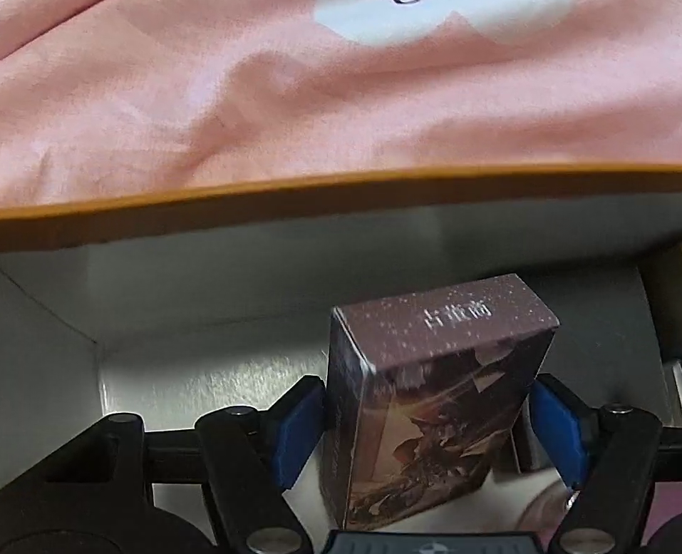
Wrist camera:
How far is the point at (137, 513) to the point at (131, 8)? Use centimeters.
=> Approximately 20.8 cm.
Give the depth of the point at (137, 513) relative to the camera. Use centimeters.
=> I'd say 6.7 cm.
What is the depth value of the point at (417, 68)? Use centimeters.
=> It's 21.6 cm away.
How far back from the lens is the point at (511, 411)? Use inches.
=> Looks like 5.2 in.
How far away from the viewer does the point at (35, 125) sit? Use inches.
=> 7.4 in or so.
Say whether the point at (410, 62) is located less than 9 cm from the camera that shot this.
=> No
